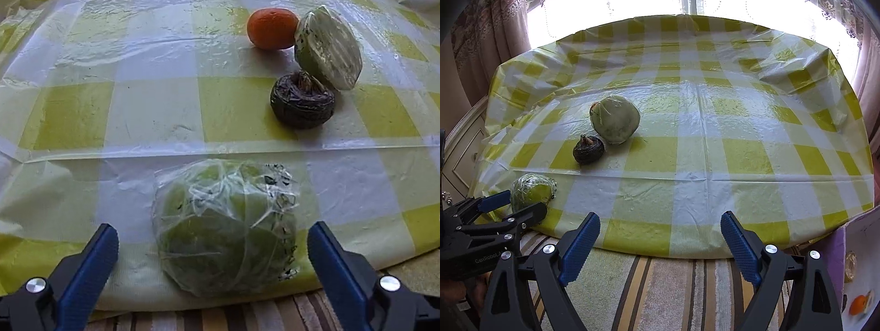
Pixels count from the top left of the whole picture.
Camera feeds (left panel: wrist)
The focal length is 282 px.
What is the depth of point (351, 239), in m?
0.131
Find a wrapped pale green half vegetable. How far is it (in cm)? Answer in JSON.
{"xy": [330, 54], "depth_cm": 17.1}
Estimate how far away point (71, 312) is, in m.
0.065
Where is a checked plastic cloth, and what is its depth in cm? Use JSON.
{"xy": [124, 109], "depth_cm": 16.8}
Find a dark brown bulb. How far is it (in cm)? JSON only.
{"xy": [302, 105], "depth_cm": 15.7}
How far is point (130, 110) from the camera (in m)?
0.168
